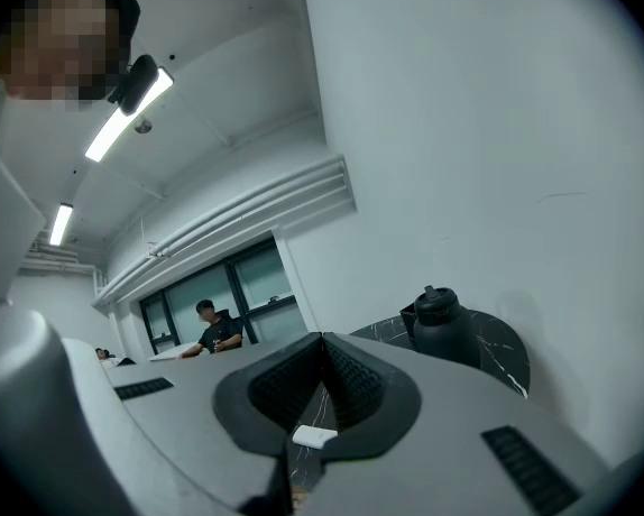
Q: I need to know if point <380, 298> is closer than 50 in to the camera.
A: no
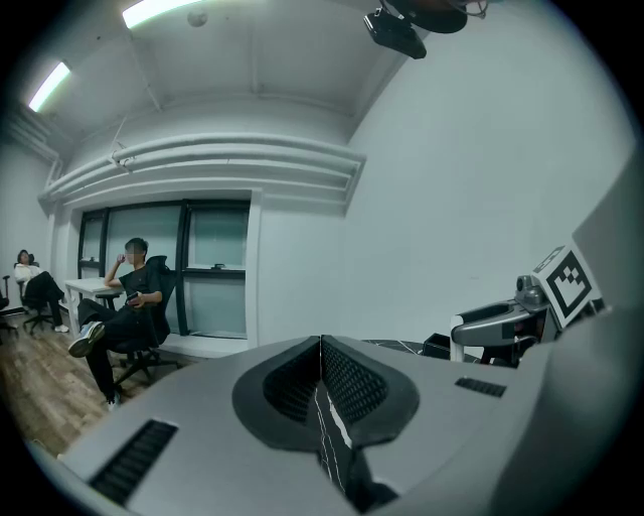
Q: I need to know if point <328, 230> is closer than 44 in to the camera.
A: no
